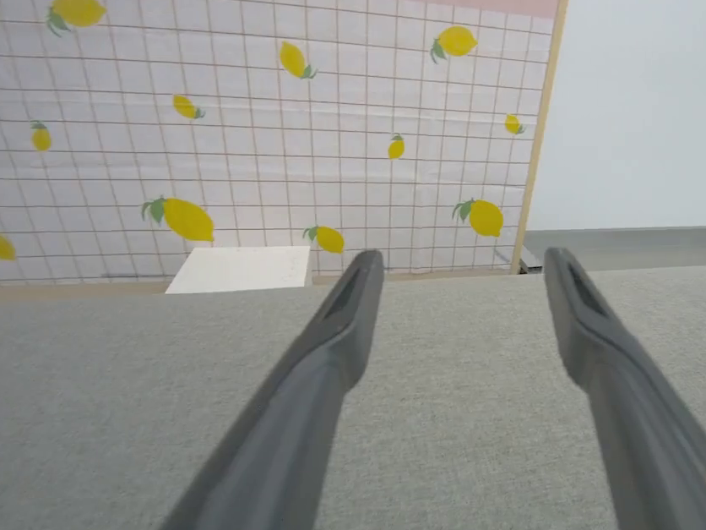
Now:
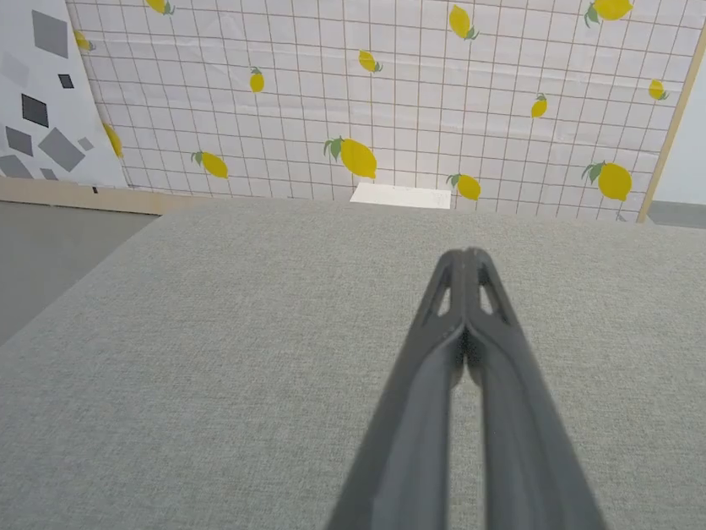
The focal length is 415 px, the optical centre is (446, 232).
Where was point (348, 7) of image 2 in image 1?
[152, 45]
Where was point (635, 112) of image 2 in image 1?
[495, 147]
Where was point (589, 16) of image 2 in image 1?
[435, 52]
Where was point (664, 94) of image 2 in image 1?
[520, 128]
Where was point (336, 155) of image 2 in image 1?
[159, 218]
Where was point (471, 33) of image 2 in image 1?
[308, 72]
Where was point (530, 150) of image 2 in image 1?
[394, 193]
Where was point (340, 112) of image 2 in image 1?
[158, 167]
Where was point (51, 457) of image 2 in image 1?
out of view
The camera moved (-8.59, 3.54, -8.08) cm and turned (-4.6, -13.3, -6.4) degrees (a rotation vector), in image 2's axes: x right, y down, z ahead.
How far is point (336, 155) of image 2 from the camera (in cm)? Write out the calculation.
In image 1: (159, 218)
Lens distortion: small
Without the rotation = (159, 218) rotated by (4.6, 13.3, 6.4) degrees = (286, 164)
Disparity in x = 286 - 336 = -50 px
Pixels from centre = 286 - 446 = -160 px
Depth = (focal length × move right - pixels from centre × move ahead) / disparity = (415 × (-8.59) - (-160) × (-8.08)) / (-50) = (-3564.85 - 1292.8) / (-50) = -4857.65 / (-50) = 97.2 cm
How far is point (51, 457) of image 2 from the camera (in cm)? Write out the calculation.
In image 1: out of view, so can't triangulate
Depth by eye ≈ 21.0 cm
